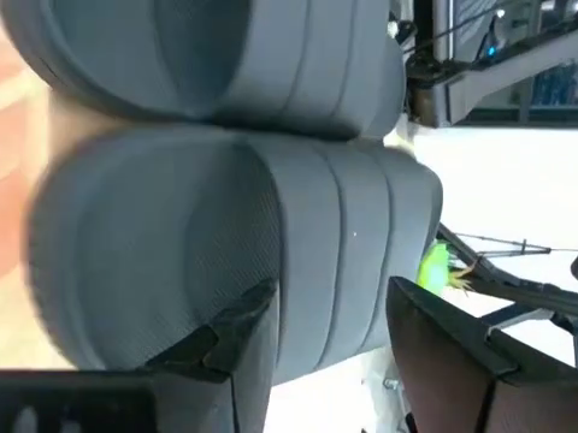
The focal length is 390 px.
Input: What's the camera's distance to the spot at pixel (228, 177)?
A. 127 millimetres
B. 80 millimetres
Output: A
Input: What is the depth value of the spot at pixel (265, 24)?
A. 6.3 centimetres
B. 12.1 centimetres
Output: B
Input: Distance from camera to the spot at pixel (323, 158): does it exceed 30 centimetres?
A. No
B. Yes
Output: A
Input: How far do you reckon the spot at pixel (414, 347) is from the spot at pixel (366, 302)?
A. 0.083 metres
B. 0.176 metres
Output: A
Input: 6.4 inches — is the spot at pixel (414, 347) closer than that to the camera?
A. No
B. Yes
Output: B
